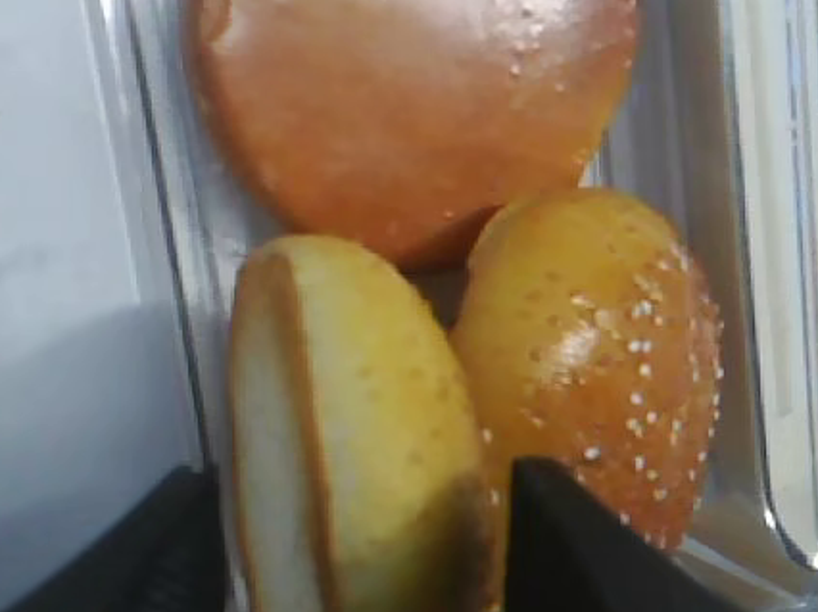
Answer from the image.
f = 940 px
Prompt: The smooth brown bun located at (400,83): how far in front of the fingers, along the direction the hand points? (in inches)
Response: Approximately 3.3 inches

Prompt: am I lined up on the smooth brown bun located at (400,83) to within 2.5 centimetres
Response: No

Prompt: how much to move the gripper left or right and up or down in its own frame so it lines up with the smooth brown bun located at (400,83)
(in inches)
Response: Right by 0.3 inches, up by 2.0 inches

